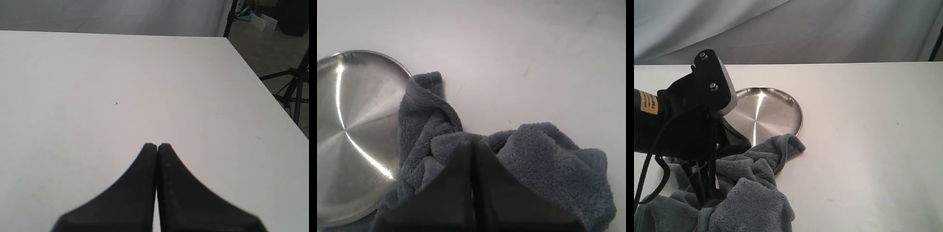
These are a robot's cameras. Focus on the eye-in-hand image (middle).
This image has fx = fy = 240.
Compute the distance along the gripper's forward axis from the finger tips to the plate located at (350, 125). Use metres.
The plate located at (350, 125) is 0.228 metres ahead.
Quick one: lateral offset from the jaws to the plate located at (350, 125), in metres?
It comes to 0.183 metres left.
